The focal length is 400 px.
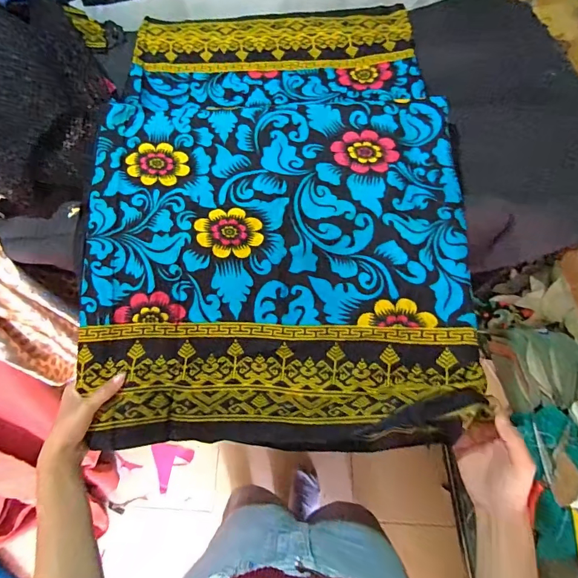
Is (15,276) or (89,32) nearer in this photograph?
(15,276)

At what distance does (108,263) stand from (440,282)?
0.42m

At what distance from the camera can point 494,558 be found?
1.409ft

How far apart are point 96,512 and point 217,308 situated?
938 millimetres

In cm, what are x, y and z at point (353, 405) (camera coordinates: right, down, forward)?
(7.2, 13.2, 48.0)

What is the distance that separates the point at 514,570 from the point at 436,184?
16.18 inches

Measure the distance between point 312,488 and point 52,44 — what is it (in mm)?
1171

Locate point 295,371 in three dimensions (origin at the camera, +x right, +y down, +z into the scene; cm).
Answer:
(0.6, 10.2, 51.7)

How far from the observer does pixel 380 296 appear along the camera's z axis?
19.51 inches

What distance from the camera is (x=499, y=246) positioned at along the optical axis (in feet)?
1.93

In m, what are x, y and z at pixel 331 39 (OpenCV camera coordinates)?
(0.074, -0.443, 0.672)

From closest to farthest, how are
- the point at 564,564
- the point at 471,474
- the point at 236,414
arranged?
the point at 471,474, the point at 236,414, the point at 564,564

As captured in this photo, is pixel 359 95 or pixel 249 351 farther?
pixel 359 95

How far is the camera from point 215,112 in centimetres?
56.1

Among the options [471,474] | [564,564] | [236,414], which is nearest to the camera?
[471,474]

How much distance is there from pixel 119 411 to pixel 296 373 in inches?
8.64

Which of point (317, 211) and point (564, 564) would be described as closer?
point (317, 211)

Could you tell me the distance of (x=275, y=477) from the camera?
1.18 meters

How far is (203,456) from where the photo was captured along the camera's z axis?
1221 millimetres

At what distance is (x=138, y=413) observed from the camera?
49.5 cm

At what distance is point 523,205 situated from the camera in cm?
56.2

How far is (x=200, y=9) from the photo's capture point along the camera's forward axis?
83.3 cm

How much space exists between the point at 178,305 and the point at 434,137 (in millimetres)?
410
